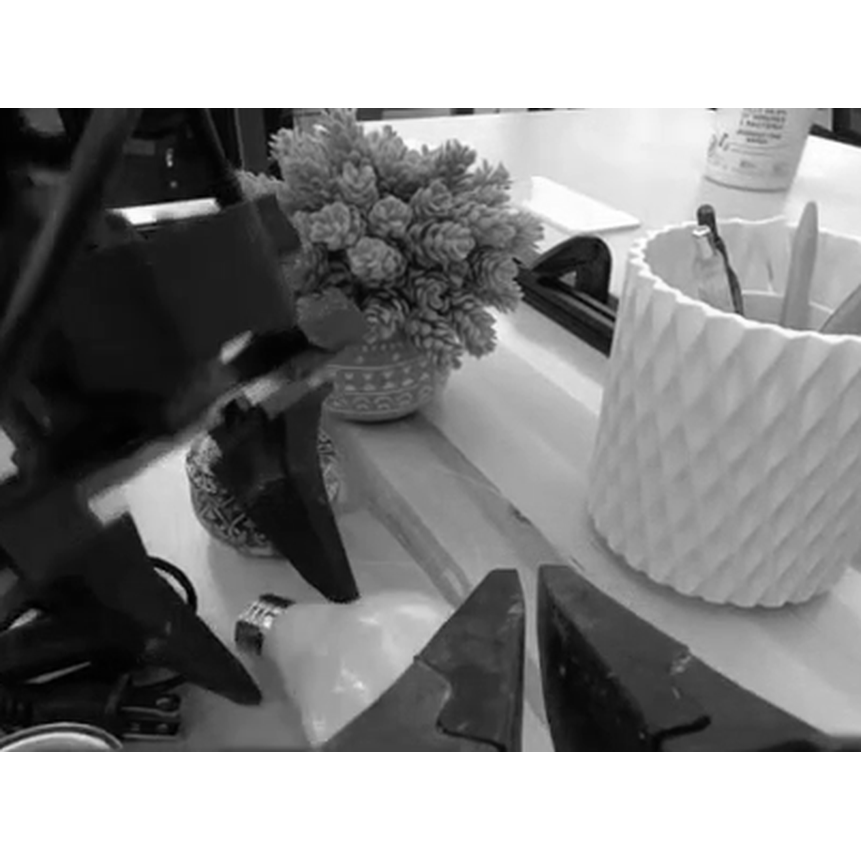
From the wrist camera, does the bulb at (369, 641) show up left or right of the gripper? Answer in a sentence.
Relative to my fingers, the bulb at (369, 641) is on my left.
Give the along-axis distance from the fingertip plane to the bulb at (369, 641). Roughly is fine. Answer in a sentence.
The approach depth from the fingertips to the bulb at (369, 641) is about 78 mm.
